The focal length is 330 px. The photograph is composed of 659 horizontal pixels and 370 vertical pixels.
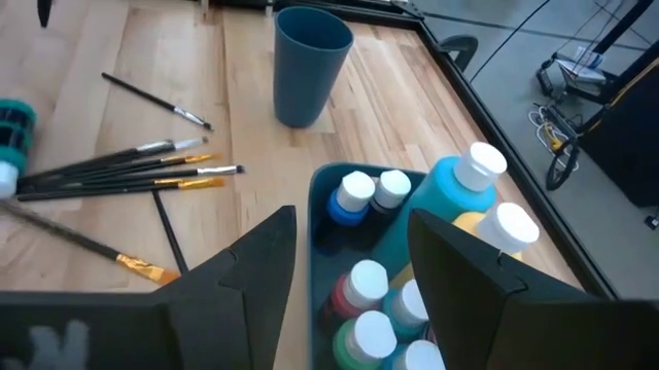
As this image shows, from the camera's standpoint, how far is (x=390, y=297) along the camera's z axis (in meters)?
0.236

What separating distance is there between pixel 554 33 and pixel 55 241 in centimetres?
435.1

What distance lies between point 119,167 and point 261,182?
0.466 ft

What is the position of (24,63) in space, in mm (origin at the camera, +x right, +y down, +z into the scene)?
(-356, -145, 389)

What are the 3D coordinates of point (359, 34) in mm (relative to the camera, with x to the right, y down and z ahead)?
(62, -287, 626)

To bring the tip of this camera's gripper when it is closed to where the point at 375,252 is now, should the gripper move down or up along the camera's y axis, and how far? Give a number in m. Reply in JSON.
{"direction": "down", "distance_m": 0.047}

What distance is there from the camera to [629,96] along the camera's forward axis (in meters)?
1.934

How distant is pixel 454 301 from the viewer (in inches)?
3.01

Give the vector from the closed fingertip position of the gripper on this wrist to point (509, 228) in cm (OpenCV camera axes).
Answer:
(9.3, 0.5, 7.8)

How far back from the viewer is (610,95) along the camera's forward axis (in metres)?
2.349

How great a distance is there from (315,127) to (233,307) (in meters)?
0.404

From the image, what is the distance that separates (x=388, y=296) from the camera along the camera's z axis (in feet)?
0.781

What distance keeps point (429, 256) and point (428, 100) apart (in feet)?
1.677

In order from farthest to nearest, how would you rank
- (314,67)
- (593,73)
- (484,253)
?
(593,73) → (314,67) → (484,253)

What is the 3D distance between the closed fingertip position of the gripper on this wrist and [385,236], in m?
0.207

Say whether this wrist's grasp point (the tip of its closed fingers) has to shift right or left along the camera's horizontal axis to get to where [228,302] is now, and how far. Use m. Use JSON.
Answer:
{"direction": "left", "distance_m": 0.025}

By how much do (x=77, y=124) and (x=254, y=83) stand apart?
0.216 meters

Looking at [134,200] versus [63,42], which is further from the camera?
[63,42]

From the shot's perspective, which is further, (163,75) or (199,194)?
(163,75)

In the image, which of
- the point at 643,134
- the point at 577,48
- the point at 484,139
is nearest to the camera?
the point at 484,139

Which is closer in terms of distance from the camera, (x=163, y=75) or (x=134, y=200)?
(x=134, y=200)

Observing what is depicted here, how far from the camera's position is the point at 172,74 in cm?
43.8

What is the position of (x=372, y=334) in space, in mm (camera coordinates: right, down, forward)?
(27, 89, 199)

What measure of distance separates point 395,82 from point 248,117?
0.877 feet

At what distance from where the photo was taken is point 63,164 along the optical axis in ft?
1.064

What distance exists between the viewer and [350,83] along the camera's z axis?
20.63 inches

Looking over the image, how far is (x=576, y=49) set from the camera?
9.555ft
